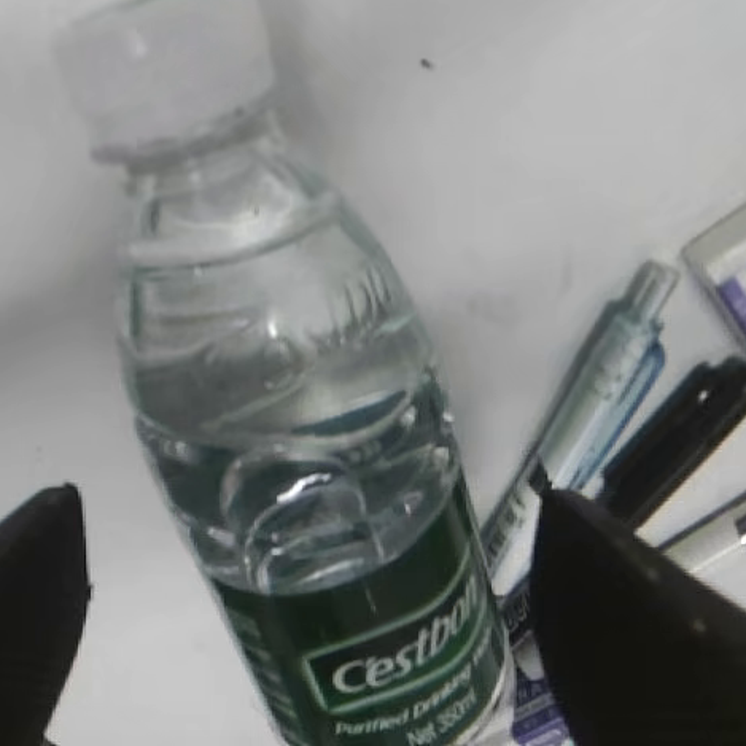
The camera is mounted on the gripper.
**If someone viewed this photo upside down, would the white cap located at (x=167, y=61) look lower than the bottle located at (x=295, y=420) to them?**
yes

**In a NumPy image array indexed as img[row, col] with row 0 at the top, is the row index of the white cap located at (x=167, y=61) larger than that of the bottle located at (x=295, y=420)?**
no

**To crop away whatever lies beyond the bottle located at (x=295, y=420), on the side opposite the white cap located at (x=167, y=61), which edge of the image would you trim, right or left?**
right

**With the least rotation, the arm should get the white cap located at (x=167, y=61) off the edge of the image. Should the camera yaw right or left?**
right

